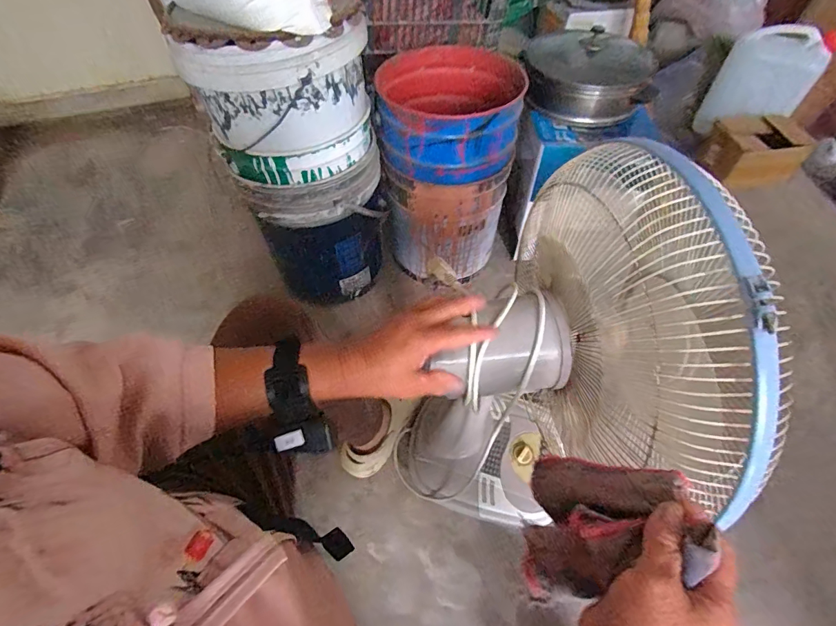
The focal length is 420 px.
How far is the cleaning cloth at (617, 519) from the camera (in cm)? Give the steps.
Edge pixels: (523, 532), (717, 532)
Real size ≈ 14.5 cm
Apparent size = 717 − 523 = 194 px
Distance = focal length × real size ÷ apparent size = 420 × 14.5 ÷ 194 = 31.4 cm
